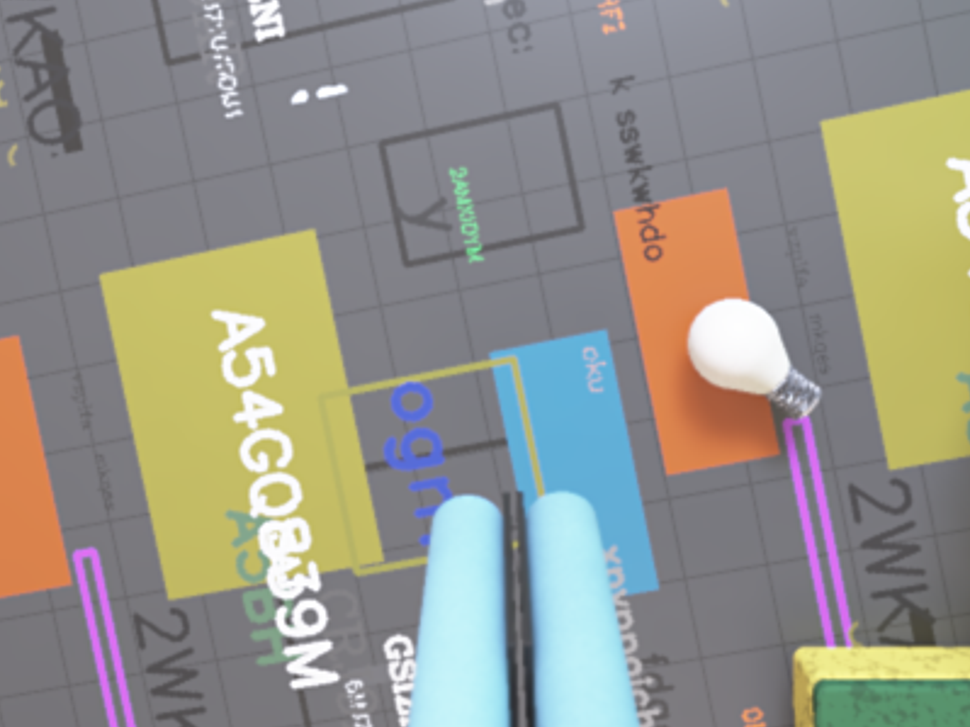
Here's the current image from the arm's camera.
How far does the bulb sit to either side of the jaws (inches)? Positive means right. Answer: 2.6
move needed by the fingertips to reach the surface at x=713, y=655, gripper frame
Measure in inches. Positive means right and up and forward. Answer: [2.5, -4.0, 3.5]
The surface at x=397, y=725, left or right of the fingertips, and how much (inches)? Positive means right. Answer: -1.3
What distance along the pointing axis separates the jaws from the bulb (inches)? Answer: 3.5
